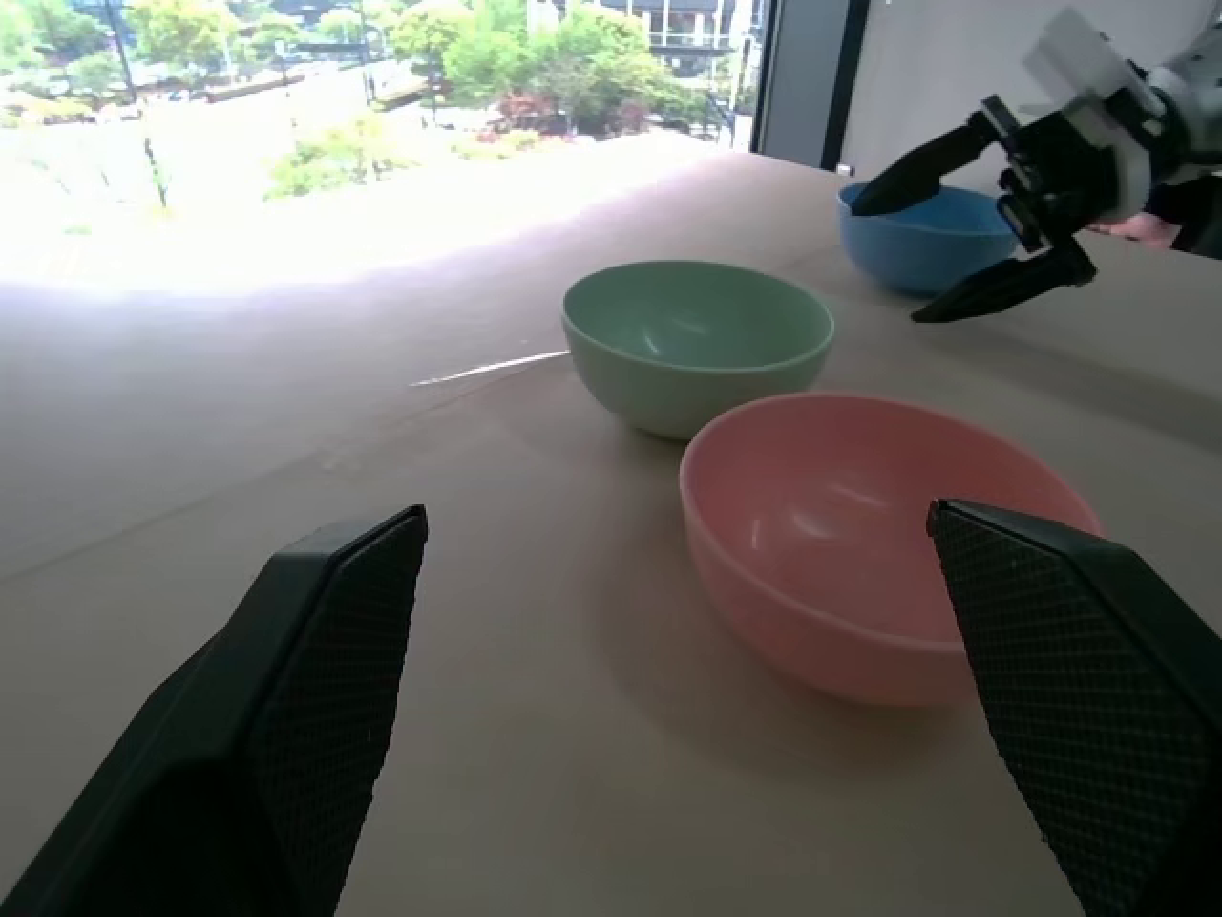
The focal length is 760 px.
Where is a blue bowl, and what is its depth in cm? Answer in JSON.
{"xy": [913, 243], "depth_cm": 47.4}
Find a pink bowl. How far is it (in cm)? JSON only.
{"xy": [808, 488], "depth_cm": 30.9}
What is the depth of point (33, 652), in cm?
24.4
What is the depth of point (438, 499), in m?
0.320
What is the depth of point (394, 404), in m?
0.383
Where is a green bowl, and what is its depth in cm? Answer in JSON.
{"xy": [676, 342], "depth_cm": 41.1}
